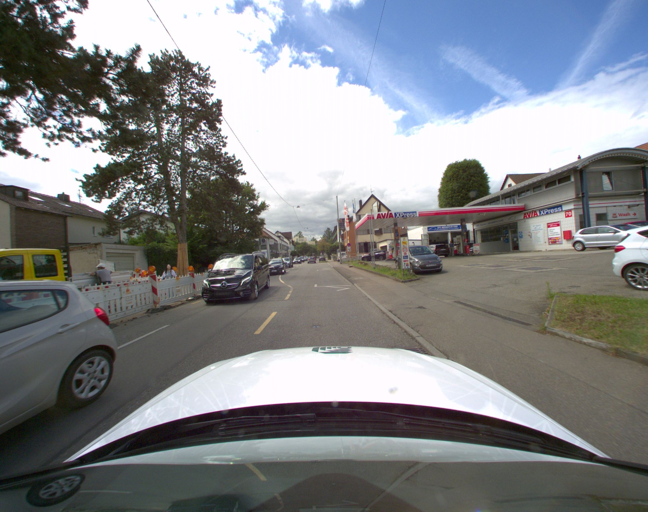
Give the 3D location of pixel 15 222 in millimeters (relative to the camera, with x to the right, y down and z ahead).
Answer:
(-26606, -2661, 20617)

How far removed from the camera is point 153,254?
72.0 ft

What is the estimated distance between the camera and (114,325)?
305 cm

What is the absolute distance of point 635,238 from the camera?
5.46m

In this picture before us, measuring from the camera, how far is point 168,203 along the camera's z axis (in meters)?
20.5

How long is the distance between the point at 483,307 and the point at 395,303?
228 cm

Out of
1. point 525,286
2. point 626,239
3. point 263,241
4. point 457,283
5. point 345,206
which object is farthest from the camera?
point 263,241

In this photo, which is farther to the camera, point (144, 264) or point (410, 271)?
point (144, 264)

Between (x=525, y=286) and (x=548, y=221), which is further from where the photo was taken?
(x=548, y=221)

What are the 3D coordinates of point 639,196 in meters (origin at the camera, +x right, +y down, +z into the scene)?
(23.08, -4.22, 18.00)

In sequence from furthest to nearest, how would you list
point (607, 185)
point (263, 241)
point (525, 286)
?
point (263, 241), point (607, 185), point (525, 286)

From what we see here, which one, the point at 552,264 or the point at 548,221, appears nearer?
the point at 552,264

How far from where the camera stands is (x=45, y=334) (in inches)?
91.4

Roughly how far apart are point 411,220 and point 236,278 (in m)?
19.8

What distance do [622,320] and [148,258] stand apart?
27.7 meters

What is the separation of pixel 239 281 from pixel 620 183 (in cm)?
2720

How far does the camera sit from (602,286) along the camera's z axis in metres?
6.04

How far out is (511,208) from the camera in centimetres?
2213

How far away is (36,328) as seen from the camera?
7.47ft

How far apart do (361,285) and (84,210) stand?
3772 cm

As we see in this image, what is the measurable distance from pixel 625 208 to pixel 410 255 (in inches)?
732

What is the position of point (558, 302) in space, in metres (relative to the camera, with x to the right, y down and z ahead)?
(4.80, 0.98, 5.06)

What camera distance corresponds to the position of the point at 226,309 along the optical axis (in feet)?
25.4
